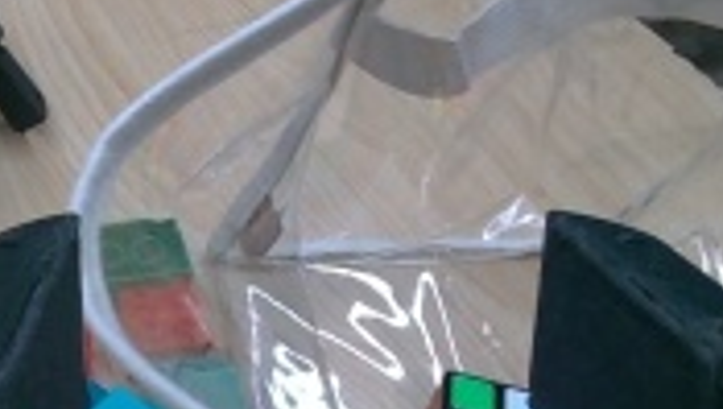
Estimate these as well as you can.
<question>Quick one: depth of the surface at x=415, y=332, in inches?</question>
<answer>I'd say 15.7 in.</answer>
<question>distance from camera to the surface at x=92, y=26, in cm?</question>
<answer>About 49.2 cm.</answer>
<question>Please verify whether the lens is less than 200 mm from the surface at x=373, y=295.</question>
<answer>no</answer>
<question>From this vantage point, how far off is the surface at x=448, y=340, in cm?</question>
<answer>It's about 40.0 cm away.</answer>
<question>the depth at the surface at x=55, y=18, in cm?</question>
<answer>49.0 cm.</answer>
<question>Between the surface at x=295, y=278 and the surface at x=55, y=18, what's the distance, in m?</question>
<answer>Around 0.218 m, point to point.</answer>
